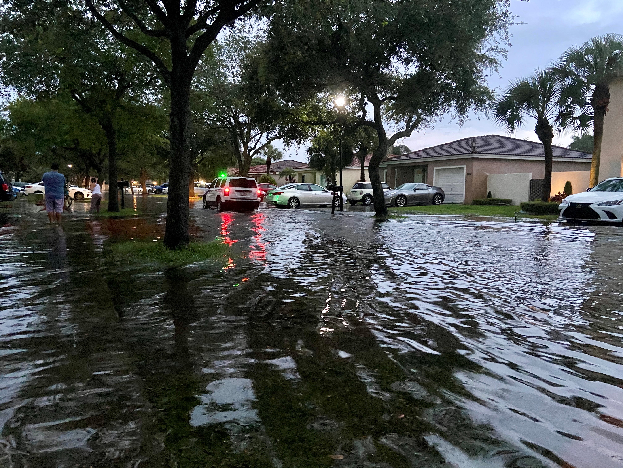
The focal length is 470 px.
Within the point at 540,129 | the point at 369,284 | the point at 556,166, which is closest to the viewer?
the point at 369,284

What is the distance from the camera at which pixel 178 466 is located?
2.31 m

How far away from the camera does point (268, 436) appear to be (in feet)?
8.48

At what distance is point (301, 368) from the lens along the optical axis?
3.57 m

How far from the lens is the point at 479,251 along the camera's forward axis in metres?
10.0

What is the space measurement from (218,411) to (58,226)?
14270mm

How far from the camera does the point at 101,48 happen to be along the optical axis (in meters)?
17.8

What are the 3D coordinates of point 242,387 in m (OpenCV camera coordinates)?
(-0.47, 1.05, 3.21)

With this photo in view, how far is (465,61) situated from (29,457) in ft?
58.9

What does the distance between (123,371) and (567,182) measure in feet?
93.0

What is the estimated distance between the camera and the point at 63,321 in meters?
4.79

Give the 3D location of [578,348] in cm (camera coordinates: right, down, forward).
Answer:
(230, 98, 404)

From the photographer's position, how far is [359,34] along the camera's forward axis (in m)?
17.3

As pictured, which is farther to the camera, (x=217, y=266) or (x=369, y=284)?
(x=217, y=266)

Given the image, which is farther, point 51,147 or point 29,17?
point 51,147

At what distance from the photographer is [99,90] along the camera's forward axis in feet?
62.2

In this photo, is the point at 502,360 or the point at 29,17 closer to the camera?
the point at 502,360

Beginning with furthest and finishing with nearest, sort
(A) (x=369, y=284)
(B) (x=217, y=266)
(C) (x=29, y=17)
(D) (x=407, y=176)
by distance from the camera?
1. (D) (x=407, y=176)
2. (C) (x=29, y=17)
3. (B) (x=217, y=266)
4. (A) (x=369, y=284)

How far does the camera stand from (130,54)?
17500mm

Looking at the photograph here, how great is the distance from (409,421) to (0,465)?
7.13ft

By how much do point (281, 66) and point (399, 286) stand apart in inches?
577

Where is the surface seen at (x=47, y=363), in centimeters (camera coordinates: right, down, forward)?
(-206, 101, 365)

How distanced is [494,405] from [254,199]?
22573 millimetres
